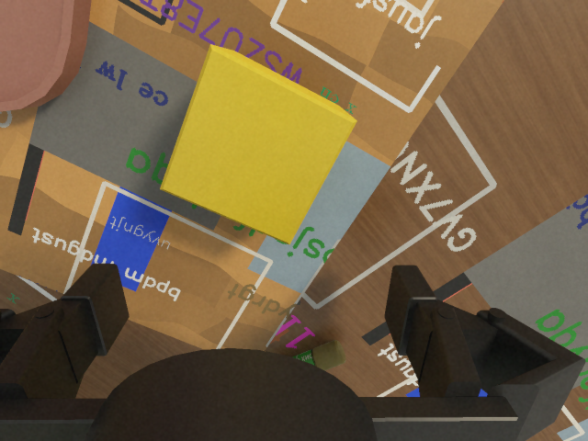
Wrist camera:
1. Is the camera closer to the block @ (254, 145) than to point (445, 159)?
Yes
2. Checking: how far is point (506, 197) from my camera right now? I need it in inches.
6.0
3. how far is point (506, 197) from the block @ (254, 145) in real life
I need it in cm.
11.7
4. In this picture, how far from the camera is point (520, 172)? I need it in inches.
5.8
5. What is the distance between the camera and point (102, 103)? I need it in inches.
5.3
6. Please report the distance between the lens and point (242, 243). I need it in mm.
159
